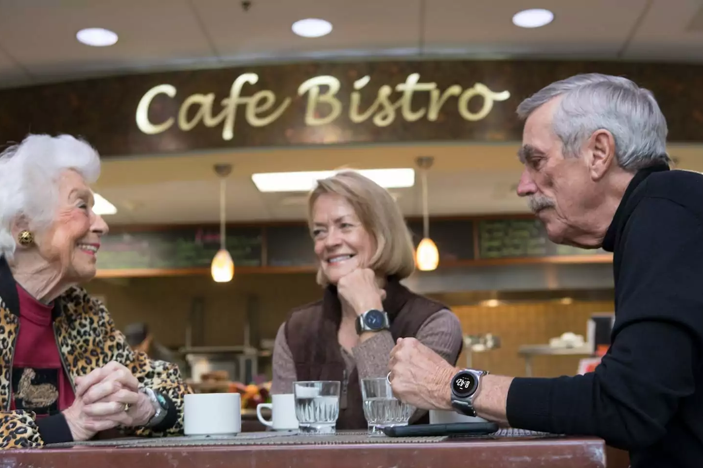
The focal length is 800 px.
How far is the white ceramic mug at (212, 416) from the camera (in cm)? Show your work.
Opposite edges: (183, 414), (240, 414)
Real size ~ 11.6 cm
Size in pixels = 240 - 183 = 57 px
Depth = focal length * real size / size in pixels = 800 * 11.6 / 57 = 162.8 cm
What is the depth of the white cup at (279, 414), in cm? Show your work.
Opposite edges: (256, 411), (295, 411)
Real size ~ 9.2 cm
Size in pixels = 295 - 256 = 39 px
Depth = focal length * real size / size in pixels = 800 * 9.2 / 39 = 188.7 cm
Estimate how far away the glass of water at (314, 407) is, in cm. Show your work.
Opposite edges: (319, 380), (319, 433)
Real size ~ 10.8 cm
Size in pixels = 433 - 380 = 53 px
Depth = focal length * real size / size in pixels = 800 * 10.8 / 53 = 163.0 cm
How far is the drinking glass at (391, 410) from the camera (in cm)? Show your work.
Opposite edges: (380, 377), (380, 435)
Real size ~ 11.9 cm
Size in pixels = 435 - 377 = 58 px
Depth = focal length * real size / size in pixels = 800 * 11.9 / 58 = 164.1 cm
